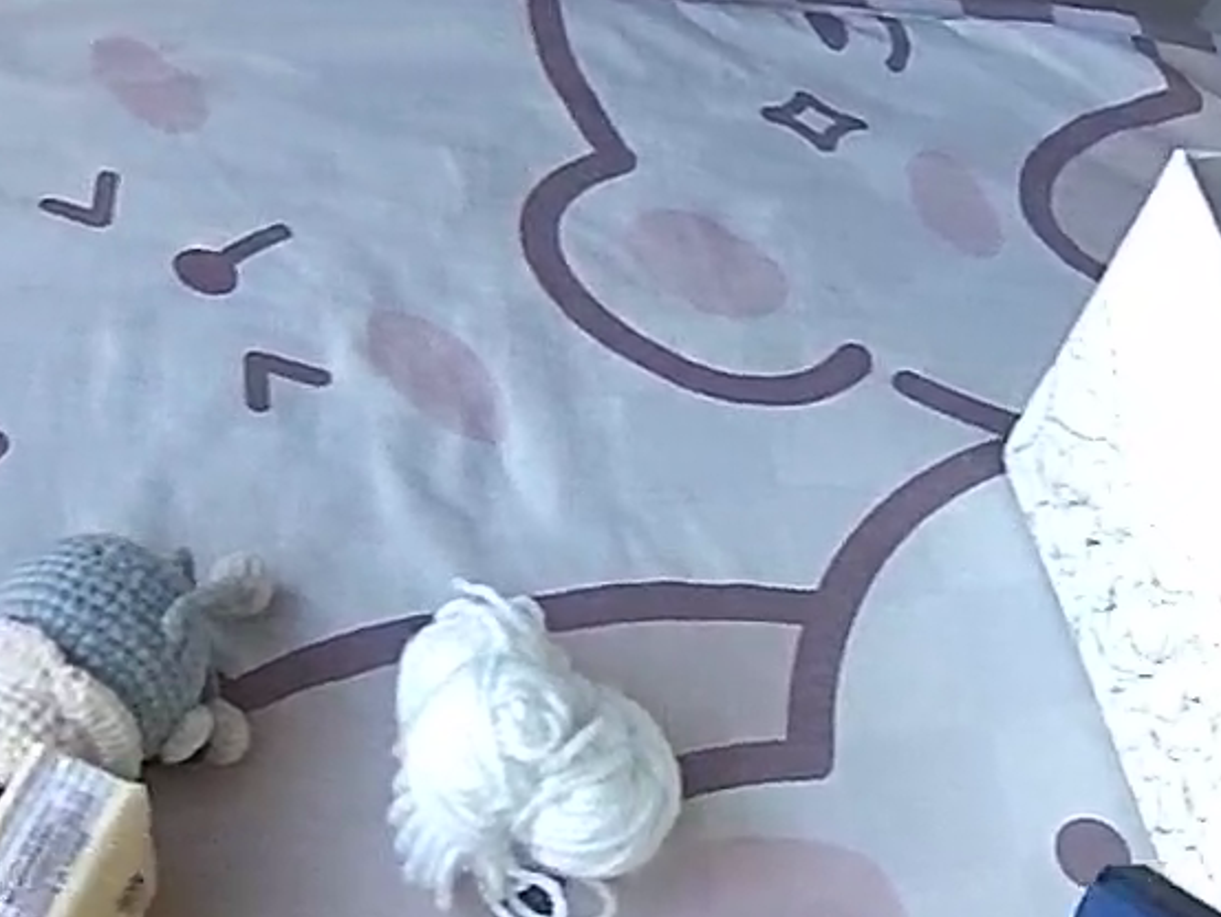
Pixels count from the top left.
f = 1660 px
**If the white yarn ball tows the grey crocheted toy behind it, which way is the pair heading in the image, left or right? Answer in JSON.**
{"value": "right"}

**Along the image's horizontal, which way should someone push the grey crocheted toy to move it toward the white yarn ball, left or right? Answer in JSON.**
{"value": "right"}

